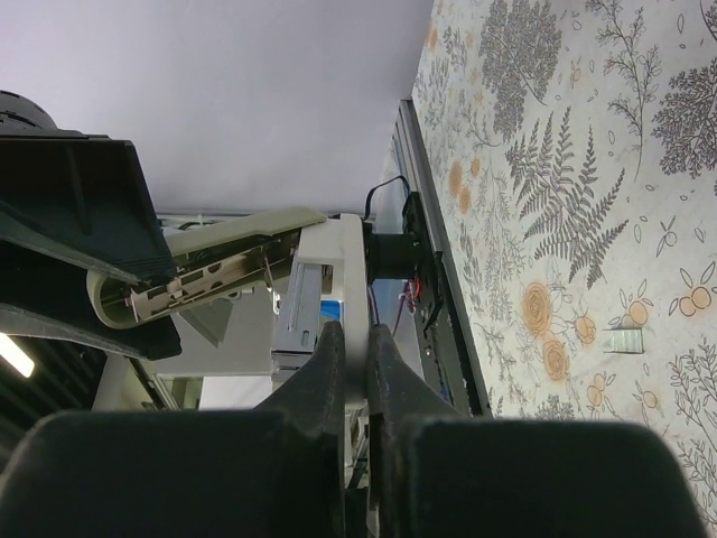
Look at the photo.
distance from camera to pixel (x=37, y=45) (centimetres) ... 63
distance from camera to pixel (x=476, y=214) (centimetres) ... 43
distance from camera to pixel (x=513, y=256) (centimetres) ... 36
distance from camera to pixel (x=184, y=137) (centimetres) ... 78
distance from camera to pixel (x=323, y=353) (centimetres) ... 11
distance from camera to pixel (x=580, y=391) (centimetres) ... 27
